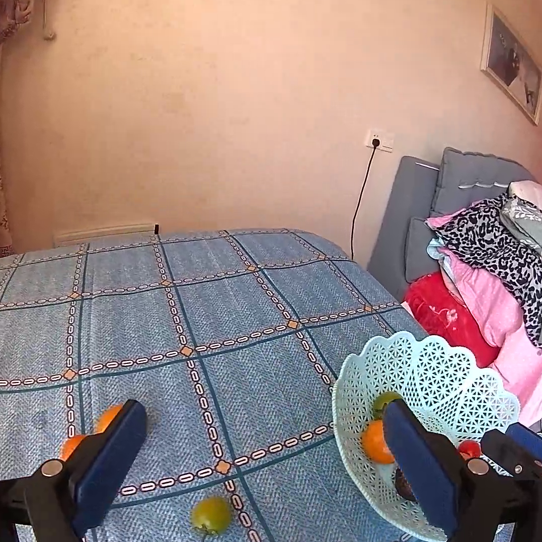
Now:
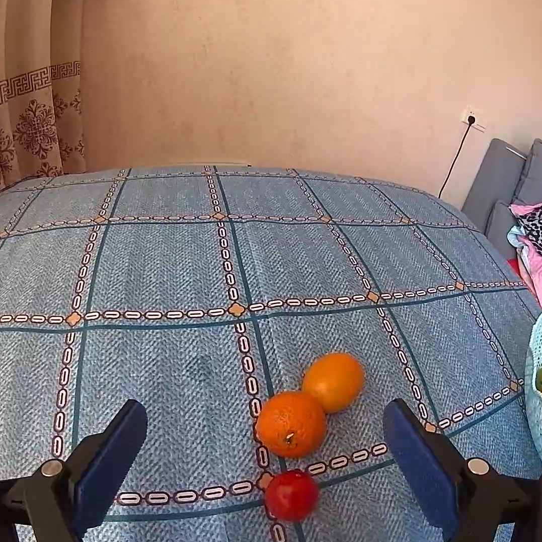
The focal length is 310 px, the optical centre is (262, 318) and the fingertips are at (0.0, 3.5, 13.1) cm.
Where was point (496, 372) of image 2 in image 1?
[324, 405]
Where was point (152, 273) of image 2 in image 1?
[18, 350]
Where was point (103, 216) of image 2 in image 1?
out of view
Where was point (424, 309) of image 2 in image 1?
[242, 355]
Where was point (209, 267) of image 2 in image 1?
[57, 342]
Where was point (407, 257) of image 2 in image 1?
[237, 306]
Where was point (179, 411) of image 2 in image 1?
[25, 449]
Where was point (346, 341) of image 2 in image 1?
[151, 393]
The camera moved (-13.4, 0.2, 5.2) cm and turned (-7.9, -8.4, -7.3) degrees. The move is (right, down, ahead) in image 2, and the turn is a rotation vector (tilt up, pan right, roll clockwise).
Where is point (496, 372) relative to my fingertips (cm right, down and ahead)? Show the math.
Match in image 1: (324, 405)
Lens distortion: too large to triangulate
Estimated depth ≈ 23.4 cm
Right of the camera ≈ 22.7 cm
Down from the camera ≈ 5.2 cm
From the fingertips = (right, down, depth) - fingertips = (22.7, 5.2, 23.4) - (0.0, 3.5, 13.1) = (22.7, 1.7, 10.3) cm
Between the fingers? no
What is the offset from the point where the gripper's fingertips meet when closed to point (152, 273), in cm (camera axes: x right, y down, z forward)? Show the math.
Match in image 1: (18, 350)
Lens distortion: too large to triangulate
Estimated depth ≈ 24.4 cm
Right of the camera ≈ -9.1 cm
Down from the camera ≈ -3.8 cm
From the fingertips = (right, down, depth) - fingertips = (-9.1, -3.8, 24.4) - (0.0, 3.5, 13.1) = (-9.1, -7.3, 11.3) cm
Between the fingers? no
